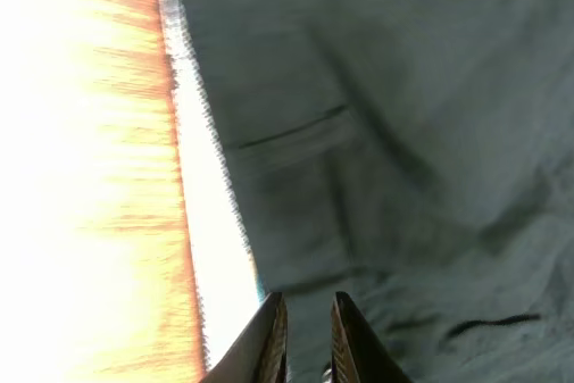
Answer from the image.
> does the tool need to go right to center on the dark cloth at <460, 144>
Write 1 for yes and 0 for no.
1
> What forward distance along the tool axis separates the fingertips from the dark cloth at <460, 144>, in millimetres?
90 mm
